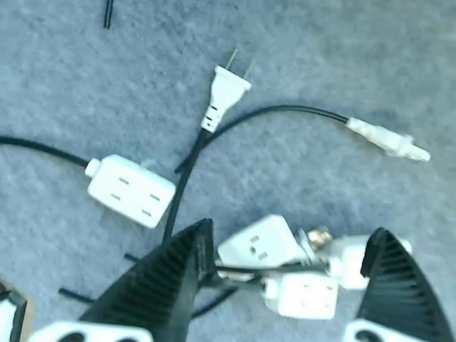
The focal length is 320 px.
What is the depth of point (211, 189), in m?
0.221
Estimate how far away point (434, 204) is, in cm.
22.7
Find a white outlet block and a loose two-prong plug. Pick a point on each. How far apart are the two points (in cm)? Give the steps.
White outlet block: pixel (132, 188), depth ≈ 20.2 cm
Loose two-prong plug: pixel (226, 88), depth ≈ 20.3 cm
Gap in the image plane ≈ 8.7 cm
Depth gap = 20.3 - 20.2 = 0.1 cm
Straight-line distance = sqrt(gap in the image plane^2 + depth gap^2) = sqrt(8.7^2 + 0.1^2) = 8.7 cm
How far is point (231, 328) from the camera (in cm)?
24.6
